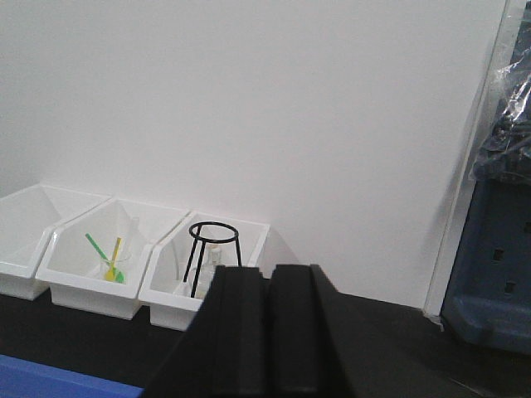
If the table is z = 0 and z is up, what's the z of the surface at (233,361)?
33.7 centimetres
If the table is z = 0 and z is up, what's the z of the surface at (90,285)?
5.9 centimetres
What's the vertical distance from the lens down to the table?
38.9 centimetres
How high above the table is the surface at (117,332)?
0.0 centimetres
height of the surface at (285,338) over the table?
33.6 centimetres
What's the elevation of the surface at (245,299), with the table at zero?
33.7 centimetres
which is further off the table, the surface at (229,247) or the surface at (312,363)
The surface at (312,363)
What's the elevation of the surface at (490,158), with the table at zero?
30.8 centimetres
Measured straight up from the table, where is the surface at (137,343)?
0.0 centimetres
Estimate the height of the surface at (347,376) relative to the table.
34.2 centimetres
